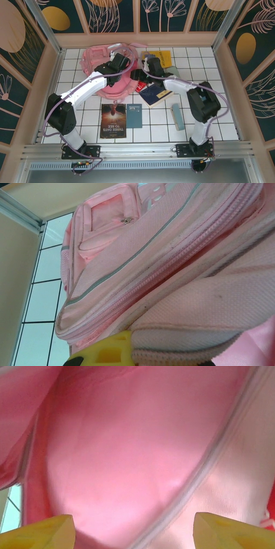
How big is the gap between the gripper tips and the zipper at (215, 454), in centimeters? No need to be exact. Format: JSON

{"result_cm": 8}

